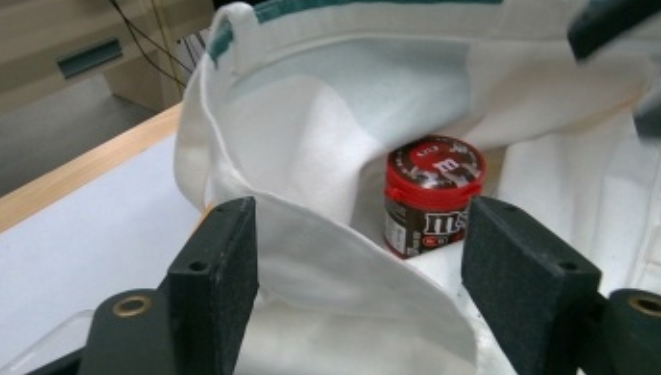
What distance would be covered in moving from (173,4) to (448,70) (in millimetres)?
1500

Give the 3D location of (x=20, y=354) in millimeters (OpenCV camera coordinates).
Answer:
(-207, 111, 265)

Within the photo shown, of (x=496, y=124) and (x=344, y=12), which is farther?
(x=496, y=124)

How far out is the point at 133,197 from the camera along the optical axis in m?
0.389

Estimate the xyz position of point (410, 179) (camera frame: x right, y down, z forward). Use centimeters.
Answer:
(5.0, -0.5, 26.6)

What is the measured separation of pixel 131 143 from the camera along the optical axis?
503mm

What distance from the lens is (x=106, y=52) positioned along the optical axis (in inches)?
54.53

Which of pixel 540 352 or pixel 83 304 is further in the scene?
pixel 83 304

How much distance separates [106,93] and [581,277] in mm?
2283

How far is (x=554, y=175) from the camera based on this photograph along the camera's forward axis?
30.3 cm

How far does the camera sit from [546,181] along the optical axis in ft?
0.992

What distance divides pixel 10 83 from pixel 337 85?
1.333 meters

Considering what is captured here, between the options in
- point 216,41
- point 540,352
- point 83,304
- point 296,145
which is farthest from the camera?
point 83,304

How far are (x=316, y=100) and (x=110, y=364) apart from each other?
23.0cm

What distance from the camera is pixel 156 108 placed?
1.810m

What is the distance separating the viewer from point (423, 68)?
0.281 m

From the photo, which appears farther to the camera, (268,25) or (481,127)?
(481,127)

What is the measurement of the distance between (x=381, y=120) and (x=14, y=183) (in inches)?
65.96

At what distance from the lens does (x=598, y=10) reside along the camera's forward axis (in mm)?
209

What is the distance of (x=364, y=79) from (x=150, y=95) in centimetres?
172.3

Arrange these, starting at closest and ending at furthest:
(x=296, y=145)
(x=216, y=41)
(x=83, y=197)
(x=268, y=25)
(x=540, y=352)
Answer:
(x=540, y=352) → (x=216, y=41) → (x=268, y=25) → (x=296, y=145) → (x=83, y=197)

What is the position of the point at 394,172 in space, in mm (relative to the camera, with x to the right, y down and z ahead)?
(42, -10, 274)

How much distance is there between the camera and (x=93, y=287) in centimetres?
30.6
